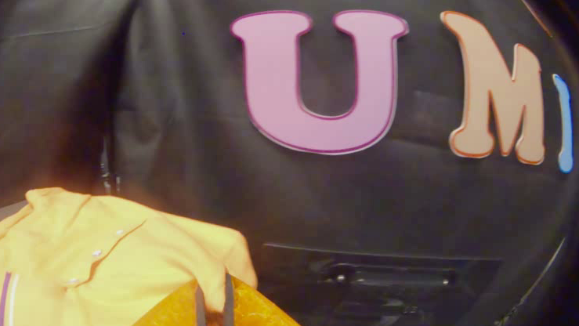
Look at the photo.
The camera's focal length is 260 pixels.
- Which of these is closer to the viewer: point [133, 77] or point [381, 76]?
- point [381, 76]
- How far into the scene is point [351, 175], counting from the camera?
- approx. 44.2 cm
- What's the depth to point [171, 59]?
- approx. 44.7 cm
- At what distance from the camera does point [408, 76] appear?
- approx. 36.2 cm
